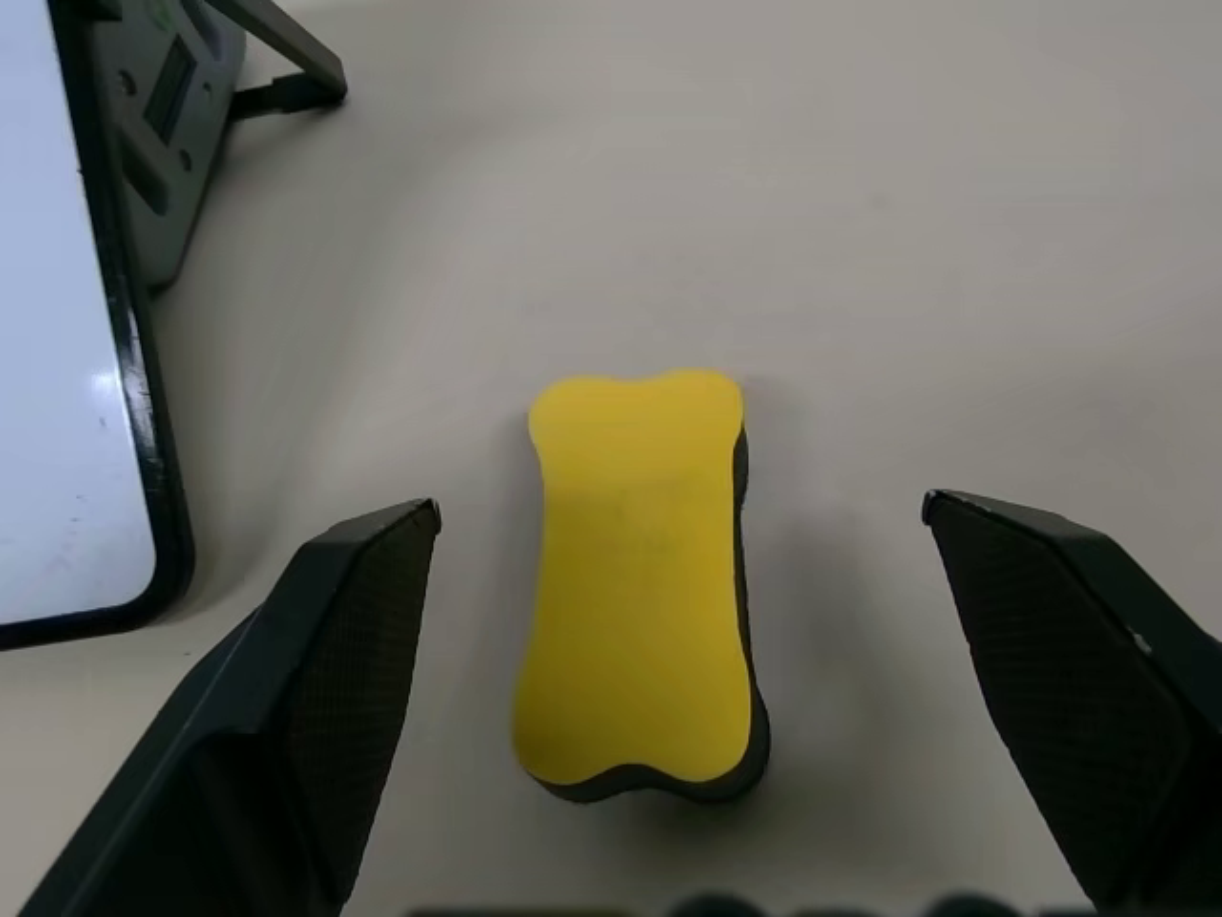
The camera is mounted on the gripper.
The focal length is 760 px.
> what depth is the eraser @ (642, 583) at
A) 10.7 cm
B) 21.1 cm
A
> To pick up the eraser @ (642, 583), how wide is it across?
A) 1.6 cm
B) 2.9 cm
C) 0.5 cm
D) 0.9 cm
B
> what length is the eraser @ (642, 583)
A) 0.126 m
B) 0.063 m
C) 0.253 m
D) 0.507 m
B
